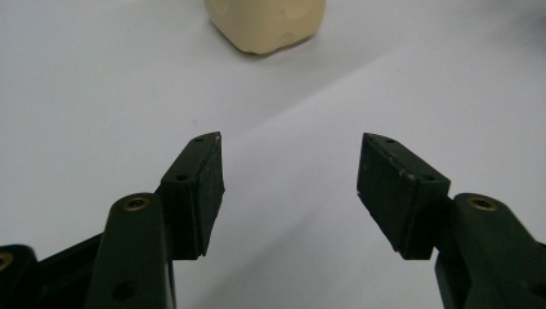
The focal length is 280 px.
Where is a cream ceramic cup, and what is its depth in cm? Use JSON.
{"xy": [262, 25], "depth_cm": 19.2}
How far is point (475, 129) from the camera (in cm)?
20.0
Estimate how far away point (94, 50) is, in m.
0.21
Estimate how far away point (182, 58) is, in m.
0.21
